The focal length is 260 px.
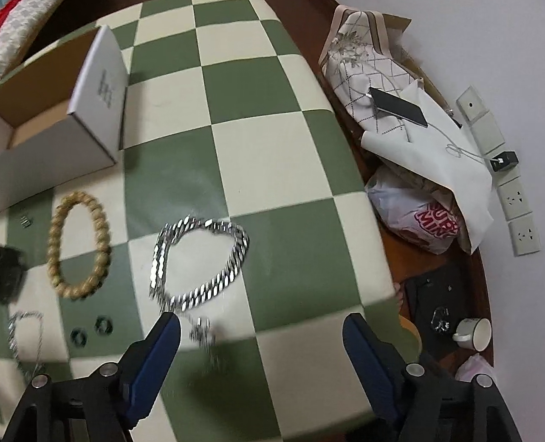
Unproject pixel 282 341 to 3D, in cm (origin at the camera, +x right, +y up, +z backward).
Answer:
(0.7, -7.6, -15.3)

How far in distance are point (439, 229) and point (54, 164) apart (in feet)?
2.030

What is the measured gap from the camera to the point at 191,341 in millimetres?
148

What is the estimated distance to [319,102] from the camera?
0.685 feet

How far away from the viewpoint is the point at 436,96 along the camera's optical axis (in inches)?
22.41

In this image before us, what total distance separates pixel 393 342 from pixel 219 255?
13.7 cm

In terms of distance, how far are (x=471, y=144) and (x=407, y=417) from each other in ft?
2.385

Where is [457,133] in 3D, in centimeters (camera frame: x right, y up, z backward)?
(45.0, 22.5, -49.6)

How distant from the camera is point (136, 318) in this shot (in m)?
0.149

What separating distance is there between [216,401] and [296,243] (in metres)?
0.119

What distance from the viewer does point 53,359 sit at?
129 mm

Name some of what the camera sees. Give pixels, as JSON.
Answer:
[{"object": "heavy silver link chain", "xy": [199, 260]}]

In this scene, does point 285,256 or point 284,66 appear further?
point 284,66

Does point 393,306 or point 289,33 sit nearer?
point 393,306

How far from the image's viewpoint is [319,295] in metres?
0.164

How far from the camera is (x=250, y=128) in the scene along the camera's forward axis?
0.640 feet

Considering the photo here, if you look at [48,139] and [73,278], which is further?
[73,278]

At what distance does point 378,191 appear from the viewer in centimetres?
60.2
